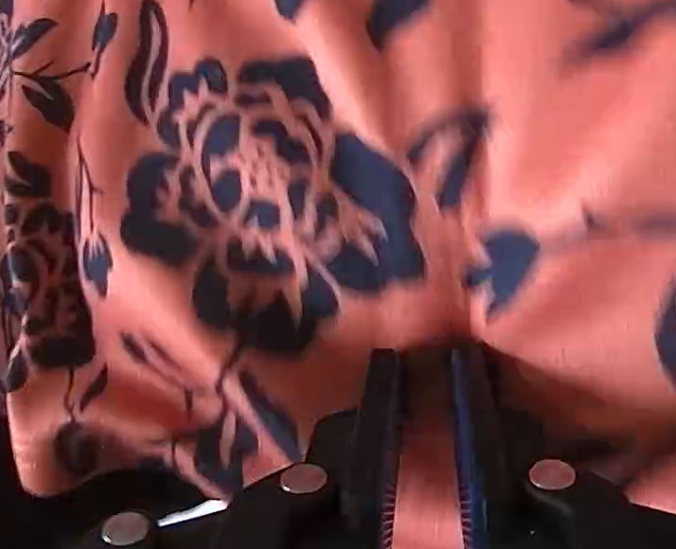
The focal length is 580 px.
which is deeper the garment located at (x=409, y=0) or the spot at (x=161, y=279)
Farther: the spot at (x=161, y=279)
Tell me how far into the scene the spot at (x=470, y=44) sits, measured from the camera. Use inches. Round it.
Close to 4 inches.
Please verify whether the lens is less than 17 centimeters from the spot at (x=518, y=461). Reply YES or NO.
YES.
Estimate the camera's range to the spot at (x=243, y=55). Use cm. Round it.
I'd say 14 centimeters.
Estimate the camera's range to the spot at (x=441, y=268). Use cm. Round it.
Roughly 12 centimeters.
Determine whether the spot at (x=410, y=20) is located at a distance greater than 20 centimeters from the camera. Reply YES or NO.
NO.
